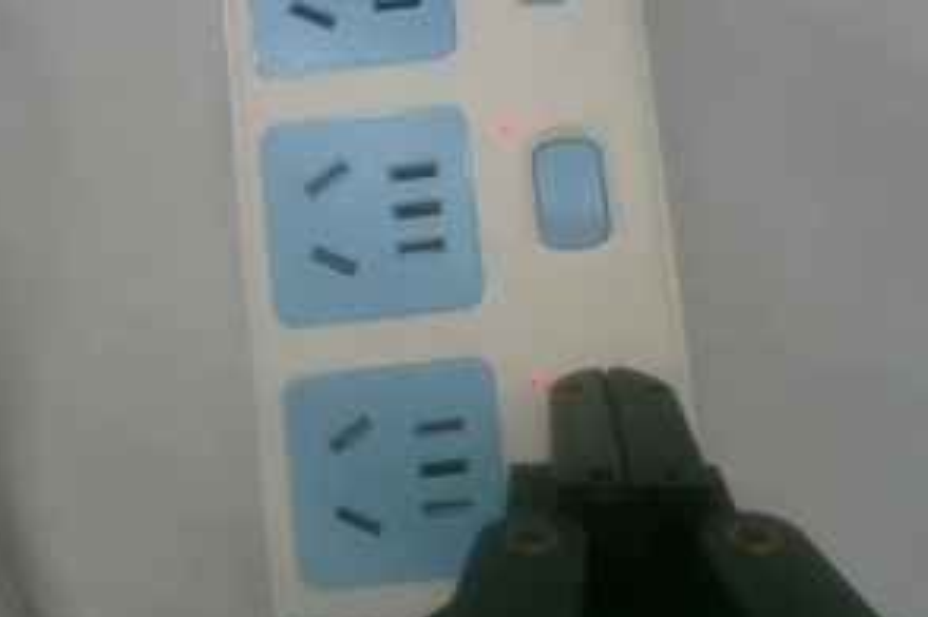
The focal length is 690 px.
**Question:** Compute the real length of the blue switch at column 571, row 200.
**Answer:** 18 millimetres

**Question:** Estimate the blue switch at column 571, row 200's real width, not how big it looks in the image.
**Answer:** 11 millimetres

**Question:** How far into the scene is the white power strip, counting from the camera?
**Answer:** 110 millimetres

